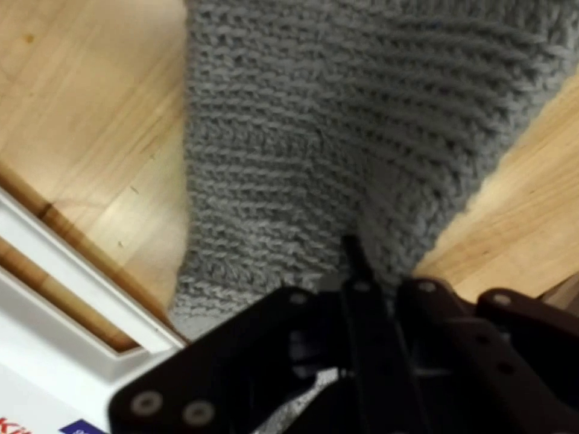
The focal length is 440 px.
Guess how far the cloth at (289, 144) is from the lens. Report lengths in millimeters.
182 millimeters
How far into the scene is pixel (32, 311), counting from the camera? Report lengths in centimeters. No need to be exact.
24 centimeters
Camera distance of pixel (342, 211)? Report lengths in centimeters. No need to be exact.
17 centimeters
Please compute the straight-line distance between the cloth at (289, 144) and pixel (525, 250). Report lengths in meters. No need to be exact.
0.17 meters
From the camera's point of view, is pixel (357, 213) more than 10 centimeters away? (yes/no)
yes
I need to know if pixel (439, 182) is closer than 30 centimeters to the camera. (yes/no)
yes
